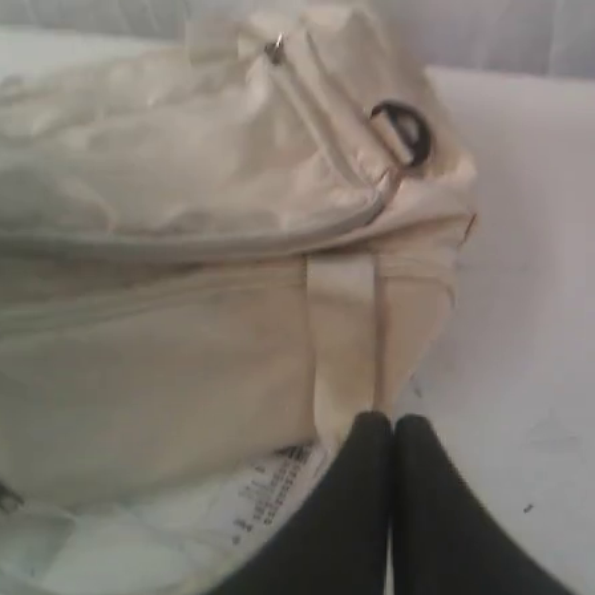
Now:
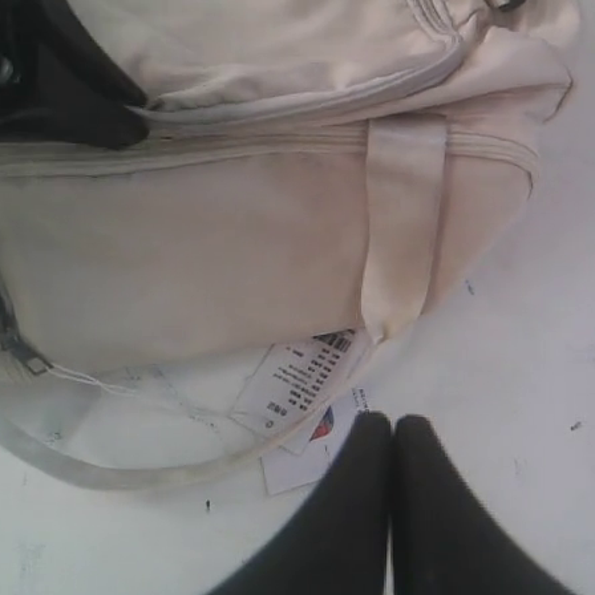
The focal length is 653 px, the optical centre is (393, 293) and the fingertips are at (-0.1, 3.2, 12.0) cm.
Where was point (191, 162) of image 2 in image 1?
[148, 300]
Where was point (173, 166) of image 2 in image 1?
[132, 305]
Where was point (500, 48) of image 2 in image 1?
[412, 194]
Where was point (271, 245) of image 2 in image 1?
[226, 368]
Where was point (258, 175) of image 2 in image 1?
[210, 310]
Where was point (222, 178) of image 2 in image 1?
[177, 312]
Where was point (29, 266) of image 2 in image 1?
[3, 412]
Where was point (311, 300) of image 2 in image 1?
[267, 416]
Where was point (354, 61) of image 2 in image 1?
[290, 210]
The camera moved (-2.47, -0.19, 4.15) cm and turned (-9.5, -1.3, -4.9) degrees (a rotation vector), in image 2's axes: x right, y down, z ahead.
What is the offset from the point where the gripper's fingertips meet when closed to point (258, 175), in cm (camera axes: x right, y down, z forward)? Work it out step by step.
In image 1: (210, 310)
Lens distortion: small
Without the rotation = (210, 310) rotated by (9.5, 1.3, 4.9) degrees = (228, 186)
Shift in x = 228 - 258 = -30 px
Pixels from centre = 228 - 393 = -165 px
Depth = (focal length · move right - pixels from centre · move ahead) / shift = (653 · (-2.47) - (-165) · 4.15) / (-30) = (-1612.91 - (-684.75)) / (-30) = -928.16 / (-30) = 30.9 cm
Right of the camera = (x - centre x) · depth / focal length = (258 - 393) · 30.9 / 653 = -6.4 cm
Down from the camera = (y - centre y) · depth / focal length = (175 - 293) · 30.9 / 653 = -5.6 cm
Offset = (right, down, depth) - fingertips = (-6.4, -5.6, 30.9) - (-0.1, 3.2, 12.0) = (-6.3, -8.8, 18.9) cm
Is that point where the fingertips would close? no
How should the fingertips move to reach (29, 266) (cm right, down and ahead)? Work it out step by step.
In image 1: (3, 412)
Lens distortion: small
Without the rotation = (3, 412) rotated by (9.5, 1.3, 4.9) degrees = (23, 270)
Shift in x = 23 - 29 = -6 px, too small to triangulate
Estimated depth ≈ 31.7 cm
Right of the camera ≈ -17.4 cm
Down from the camera ≈ -1.3 cm
Offset = (right, down, depth) - fingertips = (-17.4, -1.3, 31.7) - (-0.1, 3.2, 12.0) = (-17.3, -4.5, 19.7) cm
Is that point where the fingertips would close? no
